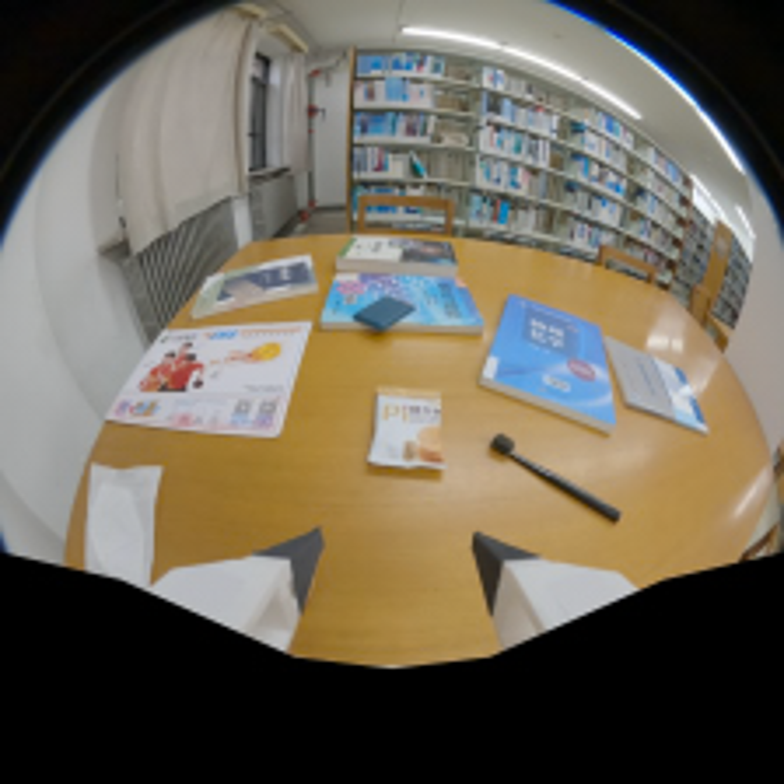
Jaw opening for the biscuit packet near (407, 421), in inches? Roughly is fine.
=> 3 in
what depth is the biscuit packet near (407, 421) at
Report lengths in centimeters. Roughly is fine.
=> 33 cm
